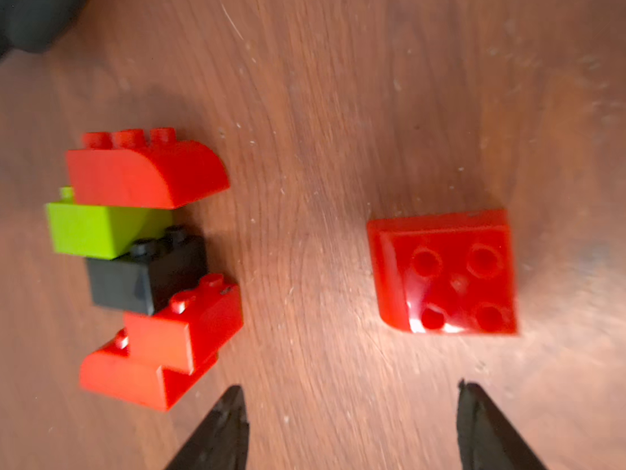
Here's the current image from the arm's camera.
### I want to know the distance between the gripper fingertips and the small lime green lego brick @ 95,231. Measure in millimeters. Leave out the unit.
115

